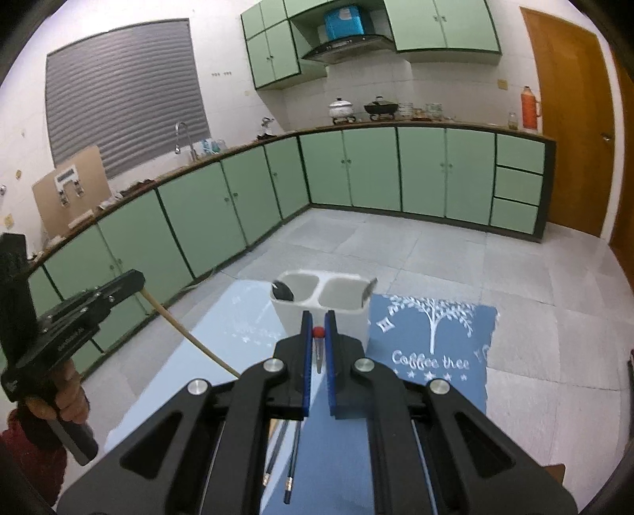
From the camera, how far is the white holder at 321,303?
343 mm
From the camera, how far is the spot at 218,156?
1463 mm
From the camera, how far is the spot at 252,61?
1873 mm
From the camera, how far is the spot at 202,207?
1468 mm
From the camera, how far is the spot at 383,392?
63 mm
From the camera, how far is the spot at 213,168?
1455 mm
